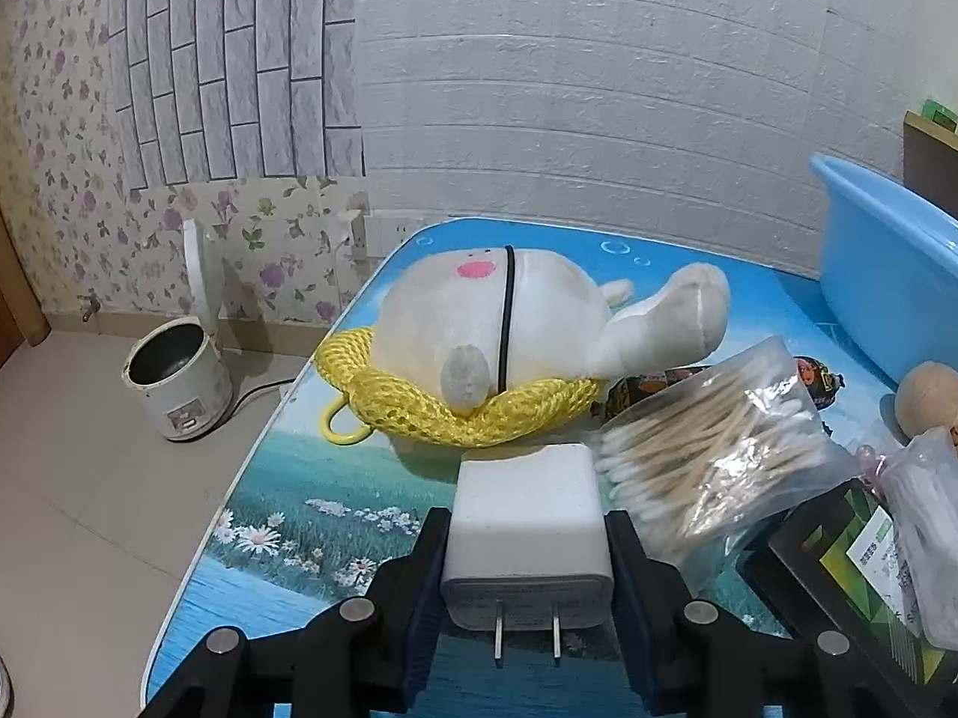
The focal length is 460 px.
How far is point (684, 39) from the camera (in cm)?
46.6
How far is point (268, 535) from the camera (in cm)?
13.3
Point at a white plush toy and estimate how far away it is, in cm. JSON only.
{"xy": [443, 326], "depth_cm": 12.2}
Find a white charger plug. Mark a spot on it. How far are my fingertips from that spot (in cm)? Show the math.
Where the fingertips would meet: at (523, 525), depth ≈ 13.1 cm
White charger plug: at (526, 549), depth ≈ 9.8 cm
Ahead = object depth − fingertip depth = 9.8 − 13.1 = -3.3 cm
Right of the fingertips ≈ 0.1 cm
Down from the fingertips ≈ -0.3 cm
Distance = √(ahead² + right² + down²) = √((-3.3)² + 0.1² + (-0.3)²) = 3.3 cm
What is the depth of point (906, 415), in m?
0.171
